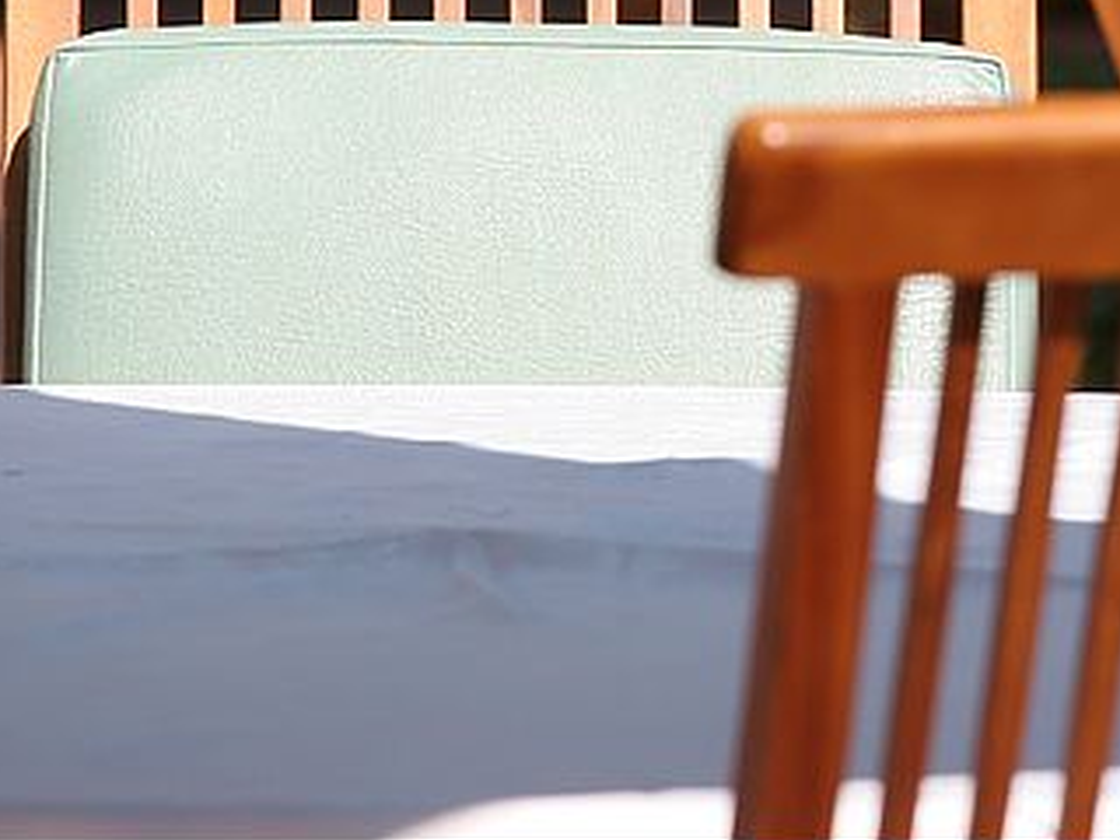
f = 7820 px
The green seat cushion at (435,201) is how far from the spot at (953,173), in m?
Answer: 1.360 m
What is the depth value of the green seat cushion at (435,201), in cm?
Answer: 363.0 cm
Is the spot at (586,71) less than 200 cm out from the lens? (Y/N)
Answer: N
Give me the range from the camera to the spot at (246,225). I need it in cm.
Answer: 361.3 cm
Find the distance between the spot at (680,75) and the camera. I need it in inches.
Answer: 144.0 in
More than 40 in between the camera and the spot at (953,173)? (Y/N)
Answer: Y
